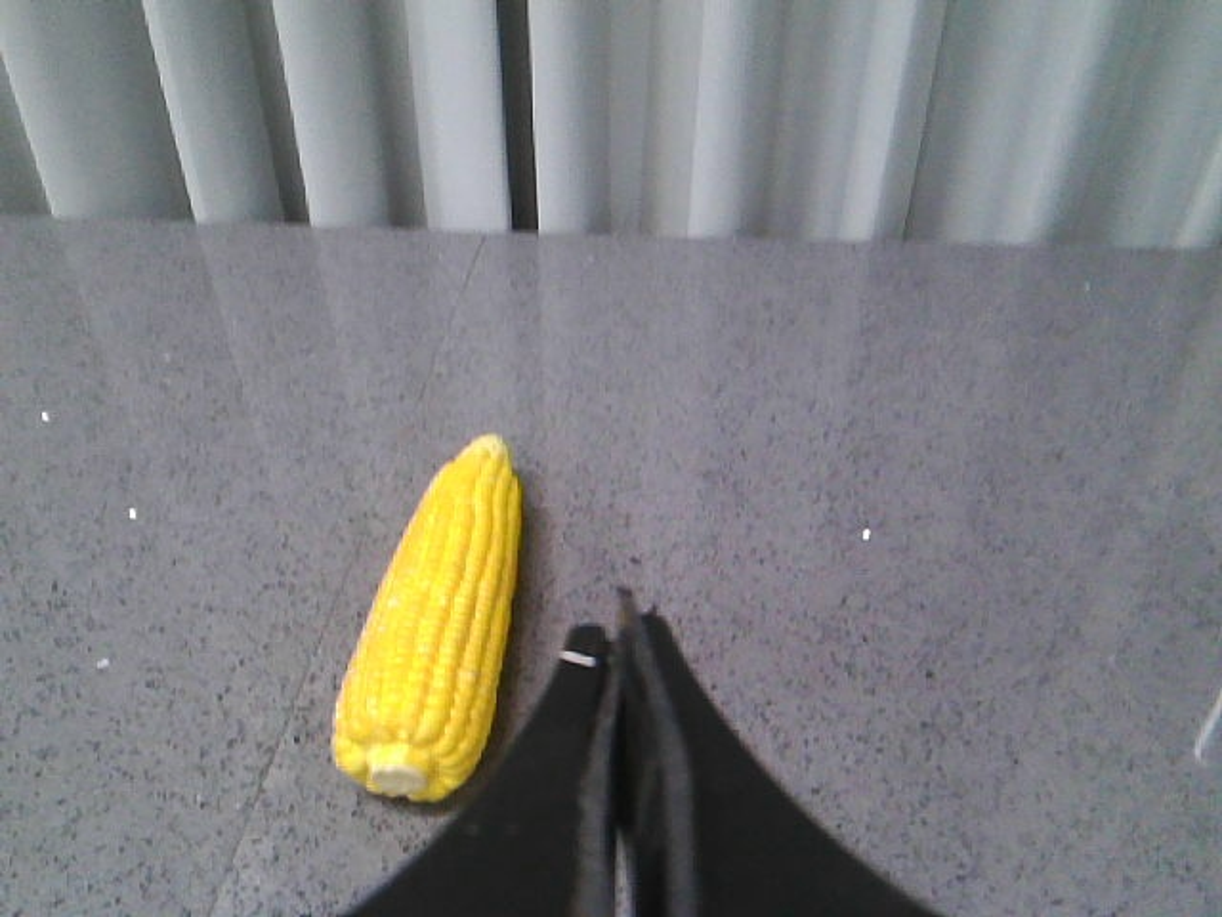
1. I need the width of the corn near (417,696). Tell me briefly.
I'd put it at 4.9 cm.
2. How far does the camera sit from the corn near (417,696)? Tell me briefly.
29.6 cm, roughly.
